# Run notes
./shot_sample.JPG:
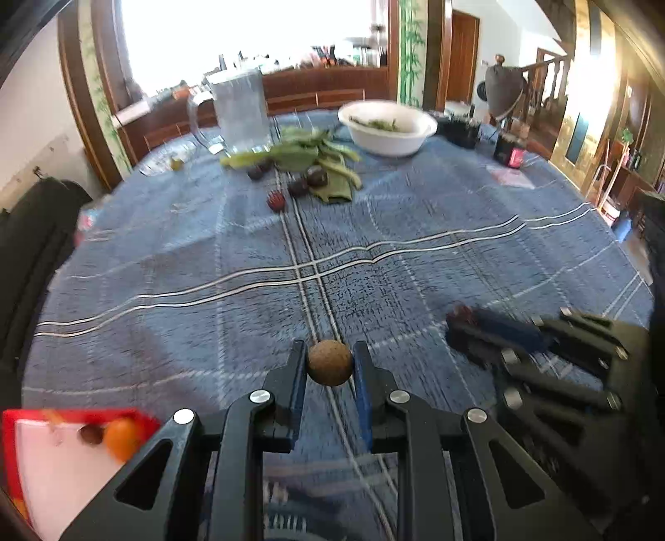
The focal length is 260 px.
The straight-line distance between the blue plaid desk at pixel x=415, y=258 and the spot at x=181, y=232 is 24.7 cm.
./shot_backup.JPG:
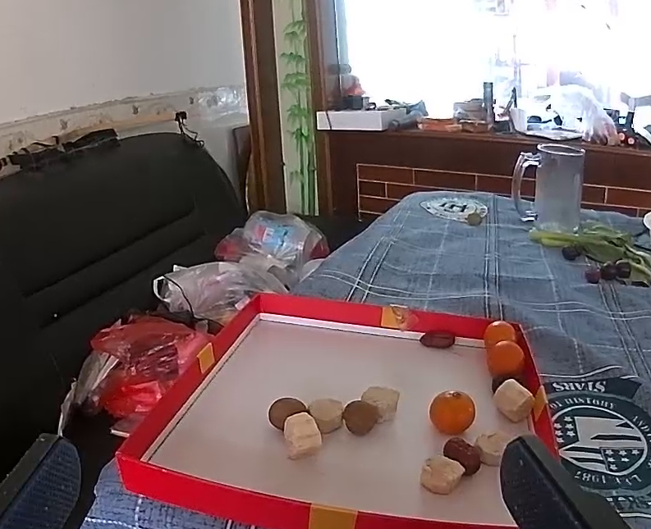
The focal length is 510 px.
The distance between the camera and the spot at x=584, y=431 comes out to 33.9 cm.
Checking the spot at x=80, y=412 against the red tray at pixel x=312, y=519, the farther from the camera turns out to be the spot at x=80, y=412.
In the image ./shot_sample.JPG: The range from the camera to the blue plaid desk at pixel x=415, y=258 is 21.4 cm.
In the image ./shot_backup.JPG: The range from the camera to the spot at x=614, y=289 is 57.2 cm.
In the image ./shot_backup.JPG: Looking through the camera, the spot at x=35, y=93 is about 113.2 cm away.
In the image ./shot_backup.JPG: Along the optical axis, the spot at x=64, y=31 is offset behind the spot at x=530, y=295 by 60.2 cm.
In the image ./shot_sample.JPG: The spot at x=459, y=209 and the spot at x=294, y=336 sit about 22.9 cm from each other.
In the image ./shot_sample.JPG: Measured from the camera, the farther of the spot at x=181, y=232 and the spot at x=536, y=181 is the spot at x=536, y=181.
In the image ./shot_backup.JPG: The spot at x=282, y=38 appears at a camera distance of 168.2 cm.
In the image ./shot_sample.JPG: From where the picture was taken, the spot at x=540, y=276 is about 19.7 cm away.
